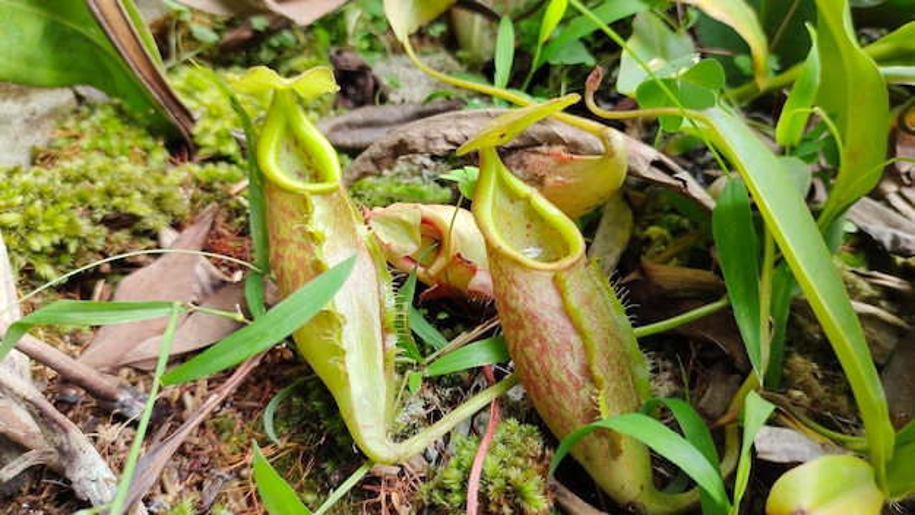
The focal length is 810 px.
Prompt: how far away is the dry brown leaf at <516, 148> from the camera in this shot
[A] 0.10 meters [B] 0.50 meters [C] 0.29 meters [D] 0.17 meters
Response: [C] 0.29 meters

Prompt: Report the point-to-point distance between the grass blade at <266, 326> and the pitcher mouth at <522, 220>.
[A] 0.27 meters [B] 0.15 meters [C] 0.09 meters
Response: [C] 0.09 meters

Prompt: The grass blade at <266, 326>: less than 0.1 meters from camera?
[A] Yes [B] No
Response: [B] No

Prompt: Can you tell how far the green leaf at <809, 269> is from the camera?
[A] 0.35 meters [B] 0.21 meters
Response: [B] 0.21 meters

